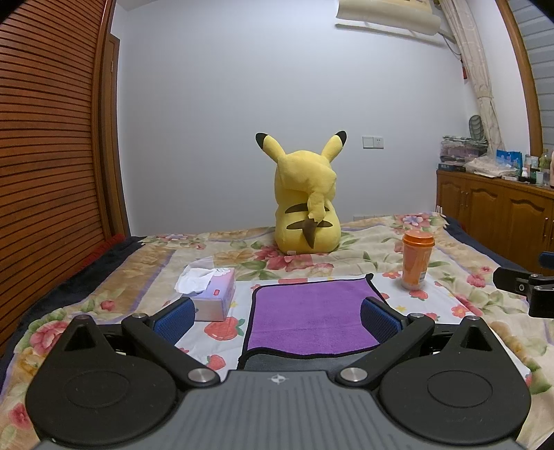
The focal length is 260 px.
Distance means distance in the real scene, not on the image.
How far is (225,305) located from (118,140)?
1.880 meters

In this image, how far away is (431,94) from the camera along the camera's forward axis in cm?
159.4

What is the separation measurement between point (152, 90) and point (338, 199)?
167.2cm

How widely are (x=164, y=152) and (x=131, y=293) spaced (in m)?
1.438

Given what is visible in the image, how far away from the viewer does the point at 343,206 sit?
188.6 cm

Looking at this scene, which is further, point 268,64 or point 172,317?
point 268,64

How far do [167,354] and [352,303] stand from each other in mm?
509

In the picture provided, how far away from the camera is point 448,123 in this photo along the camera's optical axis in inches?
65.22

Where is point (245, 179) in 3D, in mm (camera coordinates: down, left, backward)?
(-430, 246, -1797)

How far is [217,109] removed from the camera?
1.638 meters

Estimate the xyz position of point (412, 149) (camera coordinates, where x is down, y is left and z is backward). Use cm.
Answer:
(-71.2, -103.9, -174.5)

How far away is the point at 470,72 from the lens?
1274 millimetres

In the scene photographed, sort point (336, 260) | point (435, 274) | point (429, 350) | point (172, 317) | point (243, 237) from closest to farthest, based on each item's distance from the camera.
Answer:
point (429, 350), point (172, 317), point (435, 274), point (336, 260), point (243, 237)

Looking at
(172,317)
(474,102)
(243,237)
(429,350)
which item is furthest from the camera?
(474,102)

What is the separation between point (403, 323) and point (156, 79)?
84.68 inches

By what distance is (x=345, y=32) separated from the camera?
1.466 metres

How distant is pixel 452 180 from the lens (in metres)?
1.586

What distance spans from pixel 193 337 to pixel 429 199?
206.5cm

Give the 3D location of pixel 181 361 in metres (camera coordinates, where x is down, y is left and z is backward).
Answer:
(0.035, 0.029, -0.066)

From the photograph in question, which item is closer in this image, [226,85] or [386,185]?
[226,85]

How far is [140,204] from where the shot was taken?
5.959ft

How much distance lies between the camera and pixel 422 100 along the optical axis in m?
1.618
